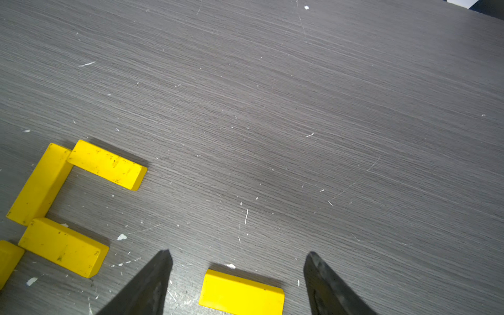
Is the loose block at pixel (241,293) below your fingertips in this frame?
yep
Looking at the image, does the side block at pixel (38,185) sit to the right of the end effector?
nope
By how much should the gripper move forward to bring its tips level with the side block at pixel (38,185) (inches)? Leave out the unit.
4.4
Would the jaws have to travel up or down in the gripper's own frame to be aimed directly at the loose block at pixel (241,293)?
down
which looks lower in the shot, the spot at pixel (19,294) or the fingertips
the spot at pixel (19,294)
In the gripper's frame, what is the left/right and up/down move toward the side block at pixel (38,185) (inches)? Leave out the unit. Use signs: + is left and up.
[9.9, -1.3]
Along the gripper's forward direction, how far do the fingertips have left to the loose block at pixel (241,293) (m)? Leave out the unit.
0.046
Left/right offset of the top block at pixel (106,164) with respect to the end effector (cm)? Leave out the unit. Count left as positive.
17.4
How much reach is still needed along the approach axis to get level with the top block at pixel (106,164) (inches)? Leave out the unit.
5.1
